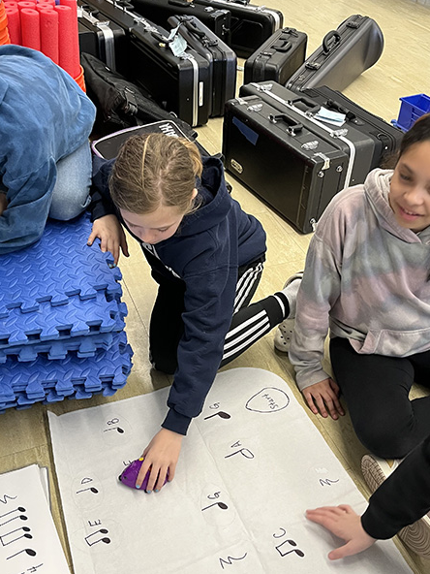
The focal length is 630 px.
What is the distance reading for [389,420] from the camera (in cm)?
122

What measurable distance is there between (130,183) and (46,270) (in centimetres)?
33

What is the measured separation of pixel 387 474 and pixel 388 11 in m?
3.60

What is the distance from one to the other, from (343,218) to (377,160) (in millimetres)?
806

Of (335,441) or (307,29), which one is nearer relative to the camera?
(335,441)

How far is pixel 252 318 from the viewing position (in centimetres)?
144

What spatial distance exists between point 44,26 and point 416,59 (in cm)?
201

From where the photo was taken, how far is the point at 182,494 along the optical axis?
1.18 metres

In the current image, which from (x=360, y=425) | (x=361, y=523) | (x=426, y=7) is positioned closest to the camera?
(x=361, y=523)

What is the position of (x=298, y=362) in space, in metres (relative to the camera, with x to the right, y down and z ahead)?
(0.19, 0.17, 1.43)

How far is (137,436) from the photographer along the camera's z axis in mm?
1275

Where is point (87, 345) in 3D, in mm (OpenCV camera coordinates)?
(-240, 111, 1193)

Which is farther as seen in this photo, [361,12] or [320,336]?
[361,12]

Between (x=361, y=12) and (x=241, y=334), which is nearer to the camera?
(x=241, y=334)

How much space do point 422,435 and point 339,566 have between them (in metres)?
0.31

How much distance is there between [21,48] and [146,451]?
0.89 m

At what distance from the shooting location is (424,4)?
4193 mm

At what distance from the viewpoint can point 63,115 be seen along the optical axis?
129cm

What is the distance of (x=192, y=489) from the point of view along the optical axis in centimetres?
119

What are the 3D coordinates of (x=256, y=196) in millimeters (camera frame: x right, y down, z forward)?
(140, -307, 2139)

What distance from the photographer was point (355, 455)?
129cm

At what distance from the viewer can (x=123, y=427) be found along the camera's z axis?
4.25ft

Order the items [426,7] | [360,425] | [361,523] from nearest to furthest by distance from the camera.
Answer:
[361,523] → [360,425] → [426,7]
